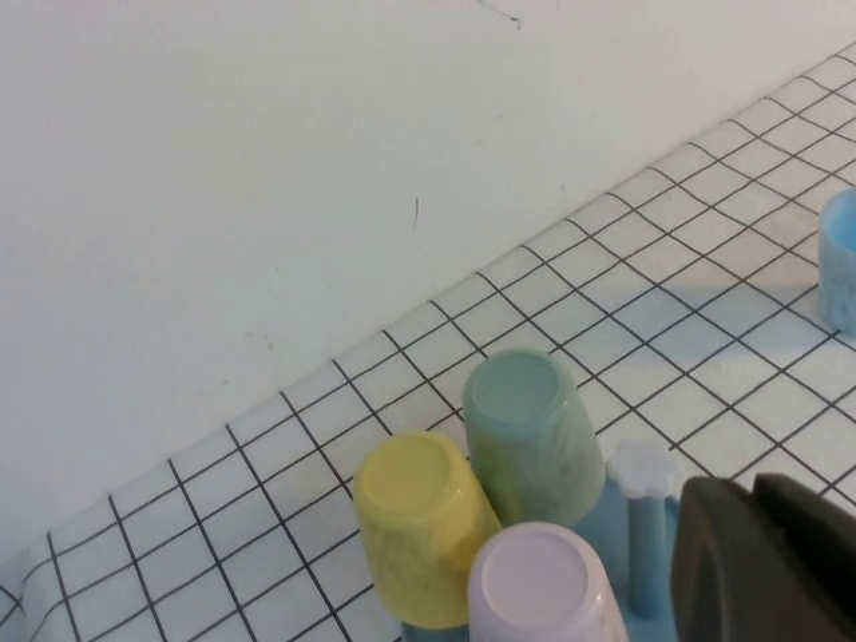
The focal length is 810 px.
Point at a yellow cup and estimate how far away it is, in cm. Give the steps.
Position in the image: (425, 518)
Endpoints: (365, 547), (492, 513)
Size in pixels = sqrt((492 - 365)^2 + (547 - 513)^2) = 131 px
Actual size: about 6.7 cm
Distance from the camera = focal length * actual size / size in pixels = 810 * 6.7 / 131 = 41.4 cm
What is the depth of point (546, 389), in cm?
39.9
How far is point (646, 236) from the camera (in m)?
0.707
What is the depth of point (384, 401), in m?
0.633
